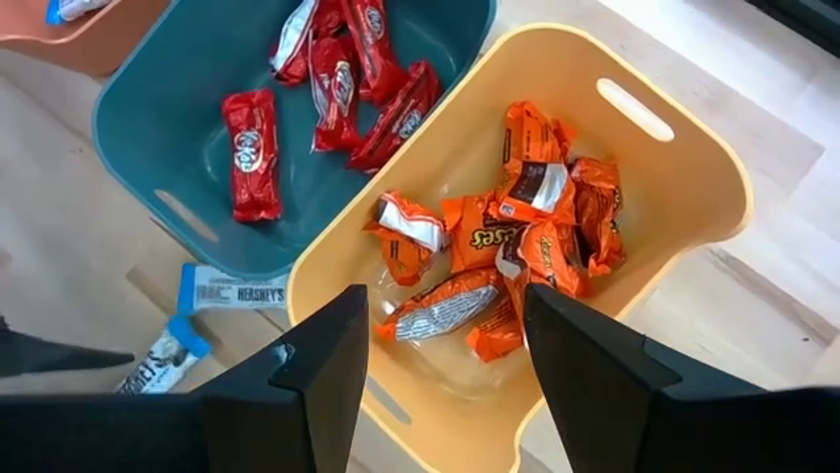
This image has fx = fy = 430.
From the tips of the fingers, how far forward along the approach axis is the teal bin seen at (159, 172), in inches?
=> 5.9 in.
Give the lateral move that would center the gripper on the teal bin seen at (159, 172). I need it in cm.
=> Left by 16.4 cm.
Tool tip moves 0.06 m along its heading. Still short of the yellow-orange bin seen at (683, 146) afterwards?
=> Yep.
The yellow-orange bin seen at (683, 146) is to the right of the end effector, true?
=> Yep.
